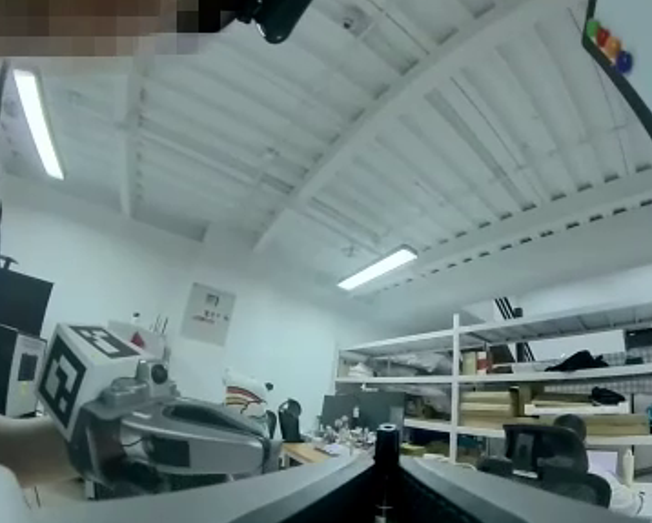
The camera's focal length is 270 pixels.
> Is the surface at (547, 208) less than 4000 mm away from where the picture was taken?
yep
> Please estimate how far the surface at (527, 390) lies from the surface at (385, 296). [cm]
approximately 257.7 cm
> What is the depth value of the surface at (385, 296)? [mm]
approximately 3938 mm
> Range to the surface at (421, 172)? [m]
approximately 2.049 m
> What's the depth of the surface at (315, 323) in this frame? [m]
approximately 3.425 m
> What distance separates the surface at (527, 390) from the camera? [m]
approximately 1.445 m
